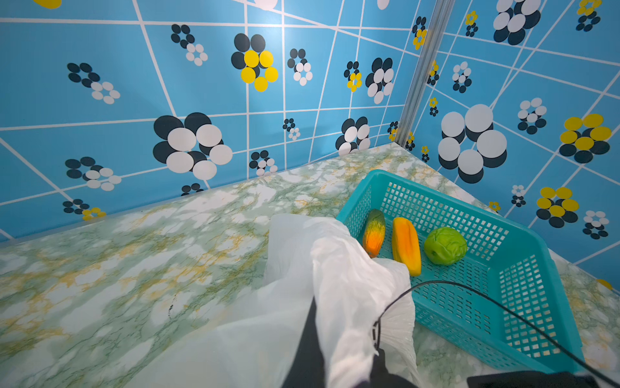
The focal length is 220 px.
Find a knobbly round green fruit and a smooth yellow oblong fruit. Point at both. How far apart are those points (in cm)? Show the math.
Knobbly round green fruit: pixel (444, 244), depth ≈ 43.2 cm
Smooth yellow oblong fruit: pixel (405, 244), depth ≈ 44.0 cm
Offset in the image plane ≈ 7.4 cm
Depth offset = 44.0 − 43.2 = 0.8 cm
Distance = √(offset in the image plane² + depth offset²) = √(7.4² + 0.8²) = 7.4 cm
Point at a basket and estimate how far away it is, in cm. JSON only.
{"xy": [507, 267], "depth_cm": 43.6}
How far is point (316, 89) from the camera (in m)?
0.607
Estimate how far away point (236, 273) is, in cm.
40.7
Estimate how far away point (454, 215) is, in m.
0.476
